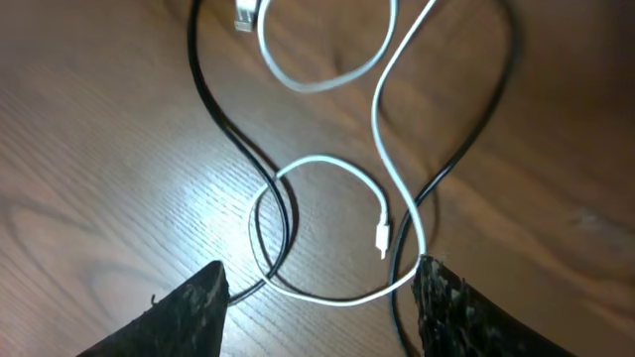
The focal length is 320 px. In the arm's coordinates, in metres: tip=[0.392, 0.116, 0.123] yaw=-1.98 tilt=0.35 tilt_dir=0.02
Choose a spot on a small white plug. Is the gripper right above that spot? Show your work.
Small white plug: pixel (382, 236)
Spot straight below the gripper: (344, 205)
Error right in the picture ~ 0.026 m
Error up in the picture ~ -0.020 m
Picture right, in the arm's axes = (cos(yaw), sin(yaw)) = (cos(-1.98), sin(-1.98)) = (-0.398, -0.917)
Picture up, in the arm's axes = (-sin(yaw), cos(yaw)) = (0.917, -0.398)
Move = error right * picture right + error up * picture up = 0.026 * (-0.398, -0.917) + (-0.020) * (0.917, -0.398) = (-0.029, -0.016) m
Goal = tip + move = (0.392, 0.116) + (-0.029, -0.016) = (0.363, 0.100) m
Distance to move = sqrt((-0.029)**2 + (-0.016)**2) = 0.033 m
Lined up (within 0.02 m)? 0.033 >= 0.02, so no
